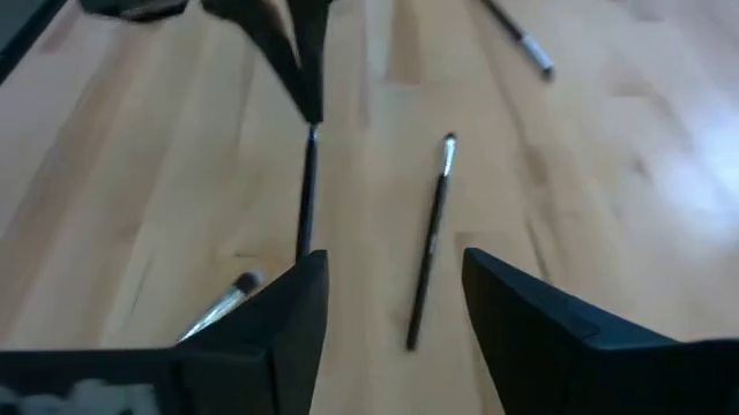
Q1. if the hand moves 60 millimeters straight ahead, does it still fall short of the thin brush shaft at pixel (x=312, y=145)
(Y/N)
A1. Y

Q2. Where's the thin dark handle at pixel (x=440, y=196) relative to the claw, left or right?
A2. Right, no doubt.

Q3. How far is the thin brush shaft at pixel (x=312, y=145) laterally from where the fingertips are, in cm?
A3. 4.7 centimeters left to line up with the thin brush shaft at pixel (x=312, y=145).

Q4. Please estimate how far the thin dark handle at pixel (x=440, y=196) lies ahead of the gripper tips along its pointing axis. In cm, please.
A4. Close to 11.5 centimeters.

